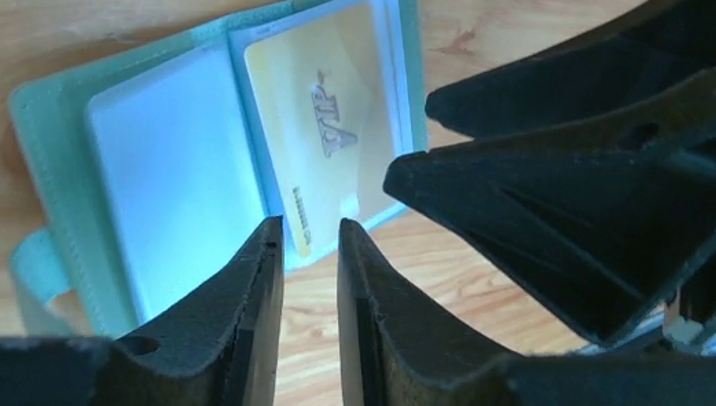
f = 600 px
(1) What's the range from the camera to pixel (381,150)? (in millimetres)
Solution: 240 millimetres.
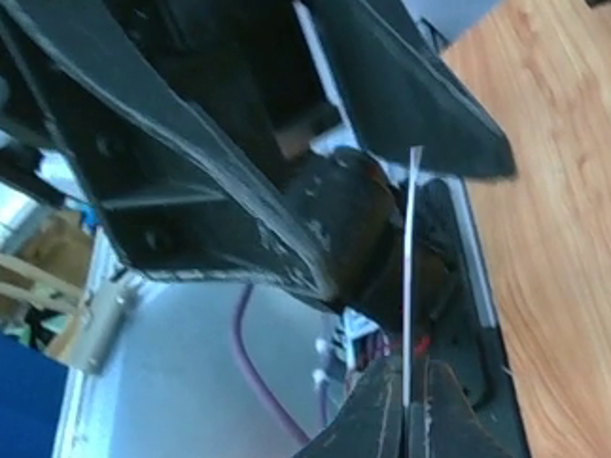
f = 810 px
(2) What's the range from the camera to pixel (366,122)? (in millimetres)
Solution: 255 millimetres.
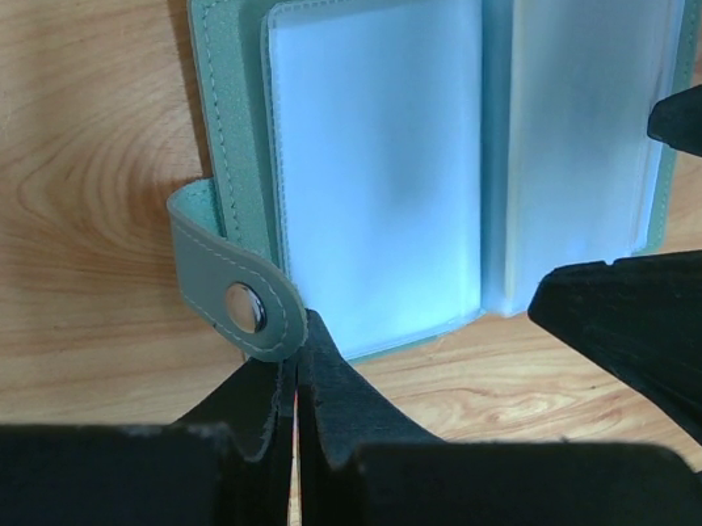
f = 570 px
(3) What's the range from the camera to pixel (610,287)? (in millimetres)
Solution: 109 millimetres.
